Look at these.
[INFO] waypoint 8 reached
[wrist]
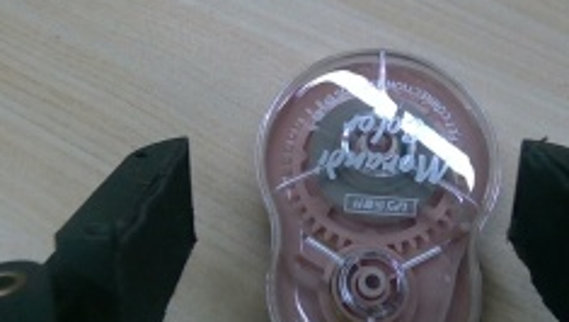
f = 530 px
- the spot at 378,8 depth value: 14.2cm
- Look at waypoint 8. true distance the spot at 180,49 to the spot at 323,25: 3.9cm
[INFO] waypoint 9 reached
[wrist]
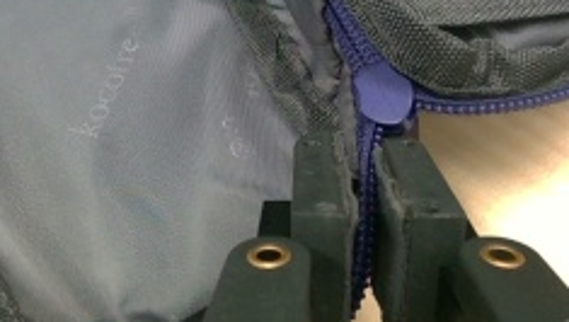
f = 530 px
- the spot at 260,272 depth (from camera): 6.9cm
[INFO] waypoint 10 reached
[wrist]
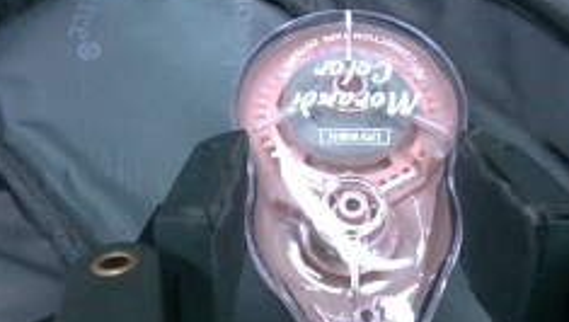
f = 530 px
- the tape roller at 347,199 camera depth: 9.2cm
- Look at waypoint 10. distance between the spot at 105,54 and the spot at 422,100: 10.2cm
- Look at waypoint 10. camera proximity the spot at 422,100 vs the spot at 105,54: the spot at 422,100
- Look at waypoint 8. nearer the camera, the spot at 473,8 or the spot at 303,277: the spot at 303,277
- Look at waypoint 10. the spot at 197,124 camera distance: 14.7cm
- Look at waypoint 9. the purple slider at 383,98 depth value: 9.3cm
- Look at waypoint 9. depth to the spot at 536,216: 13.1cm
